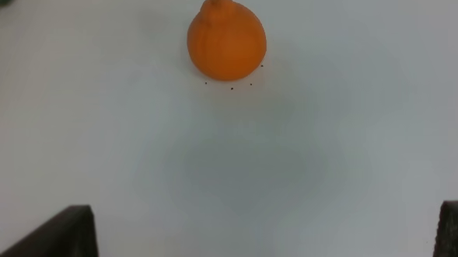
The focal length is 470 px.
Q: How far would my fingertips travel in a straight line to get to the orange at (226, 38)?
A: About 35.0 cm.
